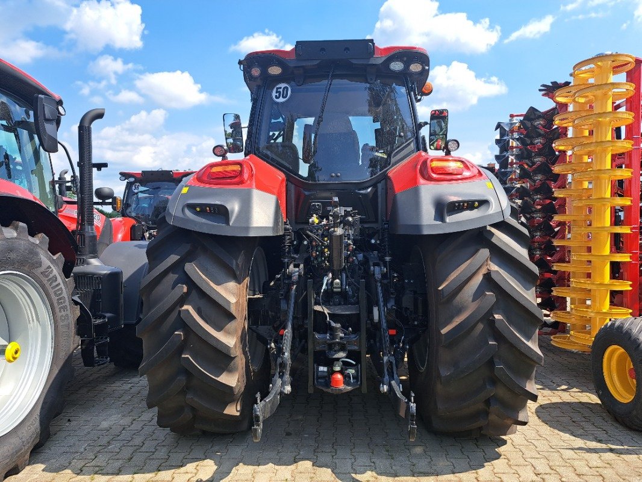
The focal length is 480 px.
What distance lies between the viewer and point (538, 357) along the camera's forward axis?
2564 millimetres

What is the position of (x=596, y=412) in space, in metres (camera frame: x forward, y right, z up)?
(3.41, 1.95, -1.21)

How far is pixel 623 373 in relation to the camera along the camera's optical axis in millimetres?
3395

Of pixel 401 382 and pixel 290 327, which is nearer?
pixel 290 327

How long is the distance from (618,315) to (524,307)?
2201 mm

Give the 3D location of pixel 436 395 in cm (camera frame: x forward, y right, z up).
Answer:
(264, 63, -85)

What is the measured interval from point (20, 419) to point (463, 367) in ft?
8.13

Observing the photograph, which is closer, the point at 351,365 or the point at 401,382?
the point at 351,365

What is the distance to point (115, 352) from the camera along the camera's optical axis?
448cm

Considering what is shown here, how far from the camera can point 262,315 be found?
3.07m

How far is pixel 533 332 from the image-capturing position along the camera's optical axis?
102 inches

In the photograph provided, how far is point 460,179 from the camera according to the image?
274 centimetres

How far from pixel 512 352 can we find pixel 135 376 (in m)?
3.35

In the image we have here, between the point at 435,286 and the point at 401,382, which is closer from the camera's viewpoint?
the point at 435,286

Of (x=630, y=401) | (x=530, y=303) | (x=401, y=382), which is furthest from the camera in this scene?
(x=401, y=382)

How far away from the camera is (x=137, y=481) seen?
98.7 inches

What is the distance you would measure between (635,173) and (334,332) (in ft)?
11.1

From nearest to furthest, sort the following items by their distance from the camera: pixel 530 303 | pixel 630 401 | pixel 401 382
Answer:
pixel 530 303
pixel 630 401
pixel 401 382

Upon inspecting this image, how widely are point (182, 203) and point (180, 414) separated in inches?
46.3

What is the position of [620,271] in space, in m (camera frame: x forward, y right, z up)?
(4.82, 2.99, -0.30)

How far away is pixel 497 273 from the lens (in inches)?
101

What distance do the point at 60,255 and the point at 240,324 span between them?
142cm

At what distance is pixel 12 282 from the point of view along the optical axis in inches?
111
